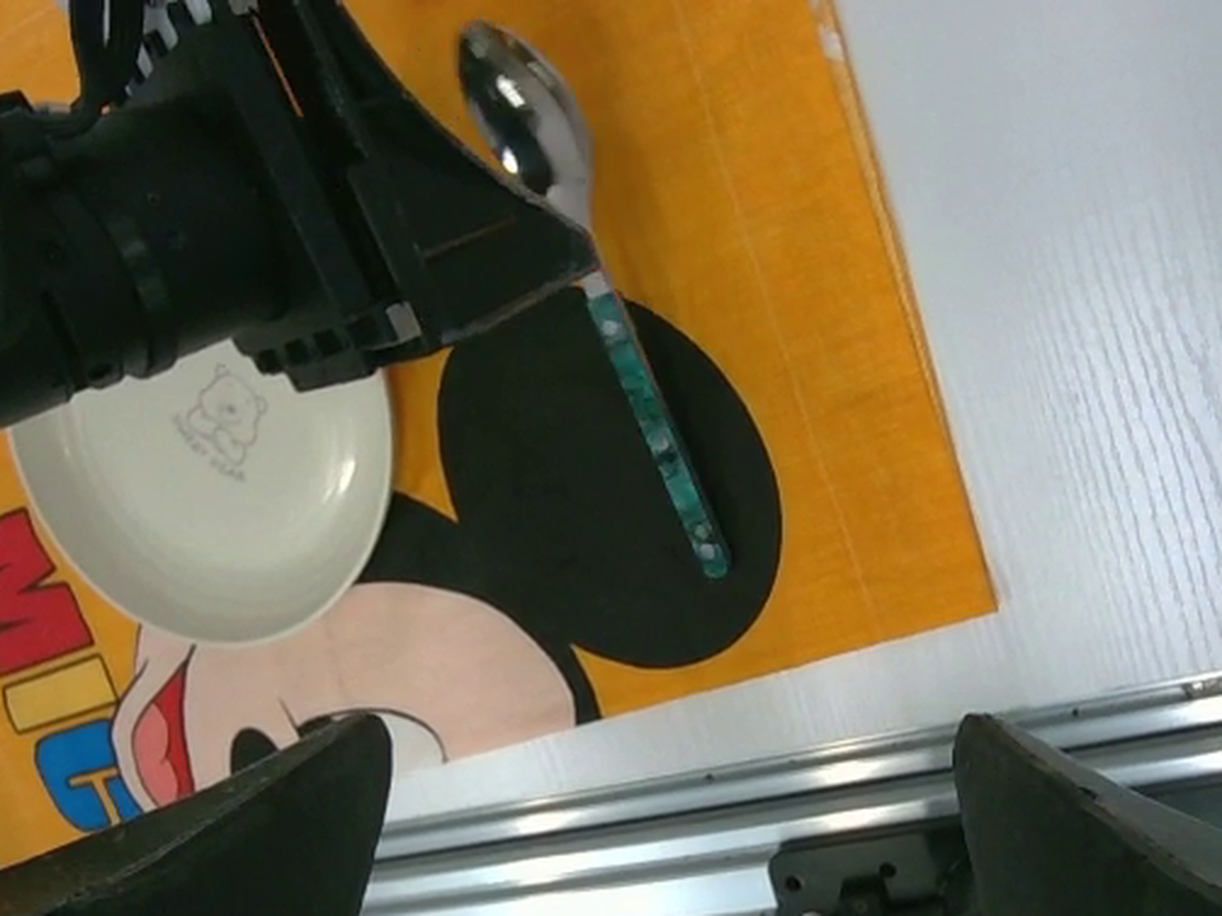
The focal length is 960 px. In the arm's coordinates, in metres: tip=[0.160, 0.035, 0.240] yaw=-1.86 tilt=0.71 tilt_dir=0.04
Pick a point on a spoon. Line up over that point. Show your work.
Spoon: pixel (528, 115)
Spot straight below the gripper: (834, 524)
Gap right in the image: about -0.102 m
Gap up in the image: about 0.141 m
Image right, in the arm's axes = (cos(yaw), sin(yaw)) = (cos(-1.86), sin(-1.86)) = (-0.285, -0.958)
Image up, in the arm's axes = (-sin(yaw), cos(yaw)) = (0.958, -0.285)
Move = gap right * image right + gap up * image up = -0.102 * (-0.285, -0.958) + 0.141 * (0.958, -0.285) = (0.164, 0.058) m
Goal = tip + move = (0.160, 0.035) + (0.164, 0.058) = (0.324, 0.093) m
Length of the move = sqrt(0.164^2 + 0.058^2) = 0.174 m
Already lined up (within 0.02 m)? 0.174 >= 0.02, so no
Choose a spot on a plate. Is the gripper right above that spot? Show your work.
Plate: pixel (215, 496)
Spot straight below the gripper: (834, 524)
Gap right in the image: about -0.283 m
Gap up in the image: about 0.000 m
Image right, in the arm's axes = (cos(yaw), sin(yaw)) = (cos(-1.86), sin(-1.86)) = (-0.285, -0.958)
Image up, in the arm's axes = (-sin(yaw), cos(yaw)) = (0.958, -0.285)
Move = gap right * image right + gap up * image up = -0.283 * (-0.285, -0.958) + 0.000 * (0.958, -0.285) = (0.081, 0.271) m
Goal = tip + move = (0.160, 0.035) + (0.081, 0.271) = (0.241, 0.306) m
Length of the move = sqrt(0.081^2 + 0.271^2) = 0.283 m
Lined up (within 0.02 m)? 0.283 >= 0.02, so no
